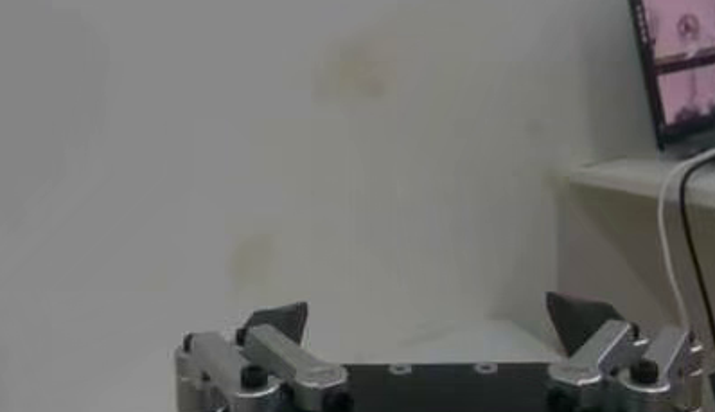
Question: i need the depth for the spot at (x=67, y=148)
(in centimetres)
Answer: Around 59.0 cm.

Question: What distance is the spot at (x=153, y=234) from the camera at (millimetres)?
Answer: Around 621 mm.

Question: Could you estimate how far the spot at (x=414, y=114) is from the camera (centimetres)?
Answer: Around 67.1 cm.

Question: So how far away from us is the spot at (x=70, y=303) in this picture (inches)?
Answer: Around 24.1 in.

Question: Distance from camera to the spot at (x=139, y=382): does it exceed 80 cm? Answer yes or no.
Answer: No.

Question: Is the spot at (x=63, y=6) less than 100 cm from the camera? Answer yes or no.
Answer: Yes.

